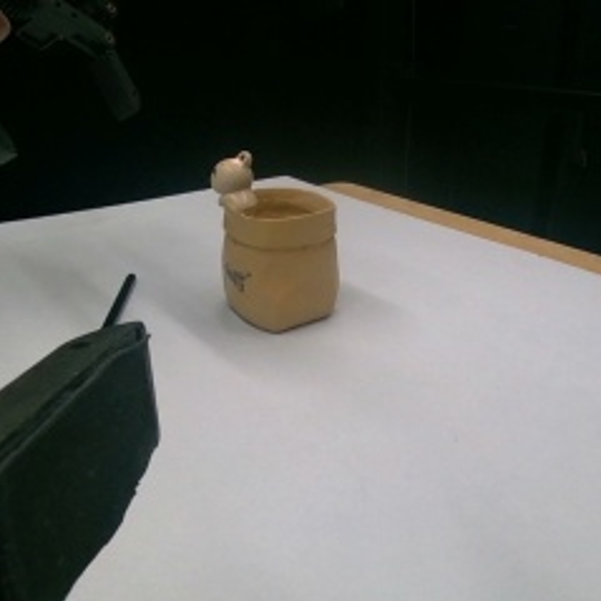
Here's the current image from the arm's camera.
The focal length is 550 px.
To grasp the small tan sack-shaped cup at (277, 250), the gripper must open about 2.8 in.
